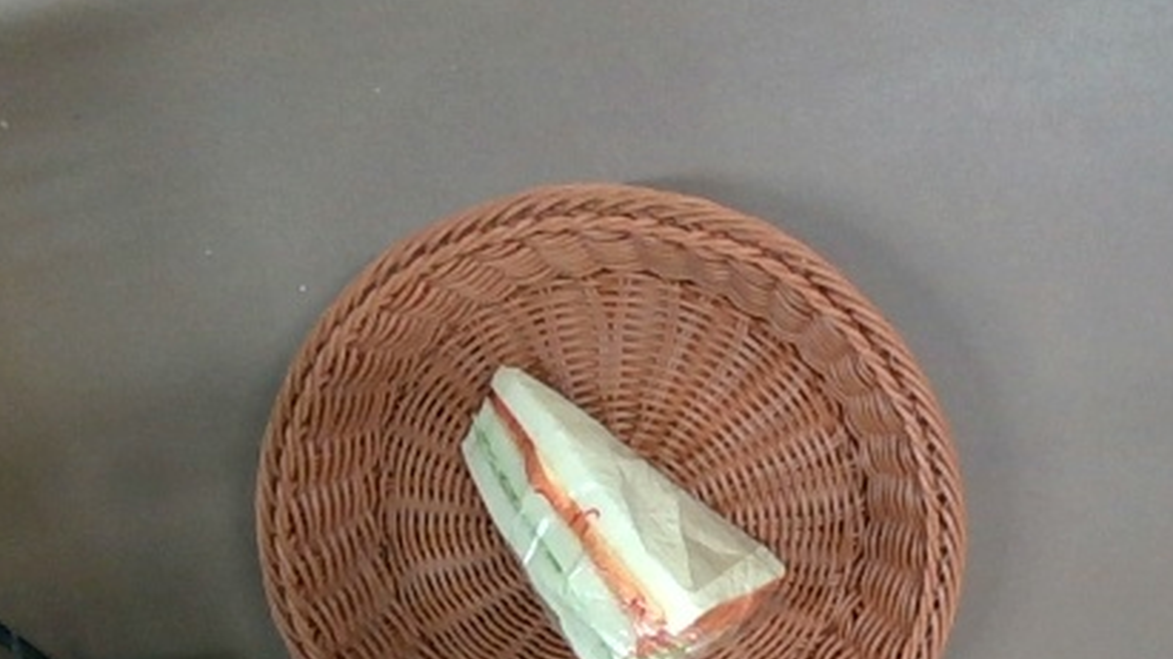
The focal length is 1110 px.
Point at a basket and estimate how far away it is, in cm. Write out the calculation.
Pixel: (406, 355)
Endpoints: (258, 519), (963, 519)
Size in the image = 963 − 258 = 705 px
Real size ≈ 28.8 cm
Depth = focal length × real size ÷ size in the image = 1110 × 28.8 ÷ 705 = 45.3 cm
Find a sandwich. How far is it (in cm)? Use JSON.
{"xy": [620, 534], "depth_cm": 40.8}
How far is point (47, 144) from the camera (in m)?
0.464
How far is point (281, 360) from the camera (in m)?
0.491
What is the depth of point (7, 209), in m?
0.471
